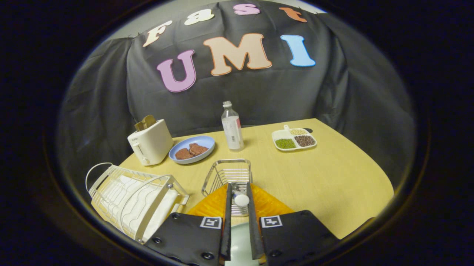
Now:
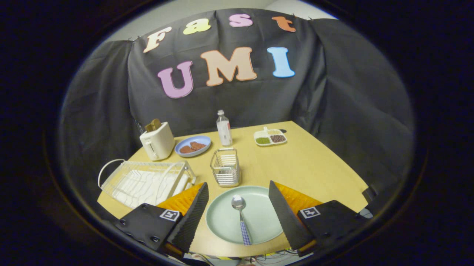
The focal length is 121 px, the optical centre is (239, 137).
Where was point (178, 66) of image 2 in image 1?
[179, 56]
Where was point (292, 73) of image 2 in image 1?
[313, 62]
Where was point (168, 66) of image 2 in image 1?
[168, 57]
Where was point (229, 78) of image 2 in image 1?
[239, 66]
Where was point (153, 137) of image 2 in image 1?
[141, 138]
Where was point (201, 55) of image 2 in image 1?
[204, 42]
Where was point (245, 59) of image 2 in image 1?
[256, 46]
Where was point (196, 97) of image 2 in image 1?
[200, 90]
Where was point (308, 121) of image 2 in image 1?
[333, 119]
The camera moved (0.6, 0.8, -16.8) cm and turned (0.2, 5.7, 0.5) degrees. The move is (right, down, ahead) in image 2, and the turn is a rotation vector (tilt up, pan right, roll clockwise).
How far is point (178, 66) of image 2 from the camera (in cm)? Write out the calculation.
In image 1: (179, 56)
Lens distortion: too large to triangulate
Depth ≈ 67.8 cm
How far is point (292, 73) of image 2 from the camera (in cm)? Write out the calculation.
In image 1: (313, 62)
Lens distortion: too large to triangulate
Depth ≈ 73.8 cm
